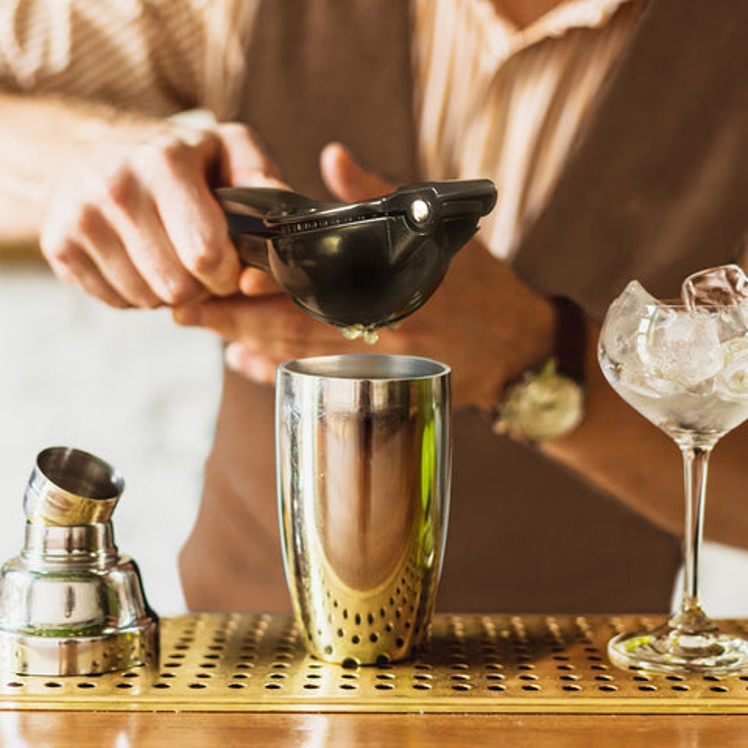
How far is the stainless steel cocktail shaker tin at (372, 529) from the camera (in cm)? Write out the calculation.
Edge pixels: (363, 354), (363, 665)
Physical span ≈ 15.7 cm
Span in the image = 665 - 354 = 311 px
Focal length ≈ 2150 px
Distance = focal length · physical span / span in the image = 2150 · 15.7 / 311 = 108.5 cm
